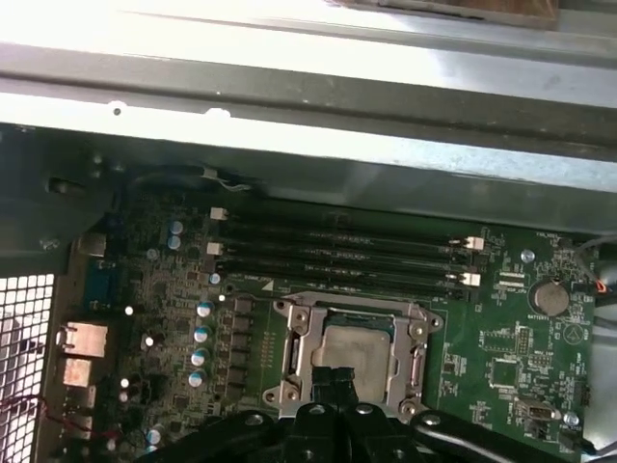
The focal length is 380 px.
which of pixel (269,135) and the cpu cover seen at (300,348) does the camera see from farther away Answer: cpu cover seen at (300,348)
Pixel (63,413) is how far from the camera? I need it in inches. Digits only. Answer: 8.4
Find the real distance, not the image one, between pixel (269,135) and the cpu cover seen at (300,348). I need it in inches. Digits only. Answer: 6.5
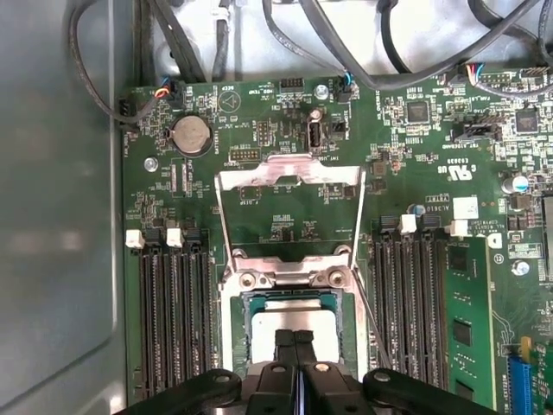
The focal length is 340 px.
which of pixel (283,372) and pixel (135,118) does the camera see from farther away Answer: pixel (135,118)
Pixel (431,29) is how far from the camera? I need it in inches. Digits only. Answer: 7.9
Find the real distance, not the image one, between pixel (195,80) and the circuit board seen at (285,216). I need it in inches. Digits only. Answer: 3.8
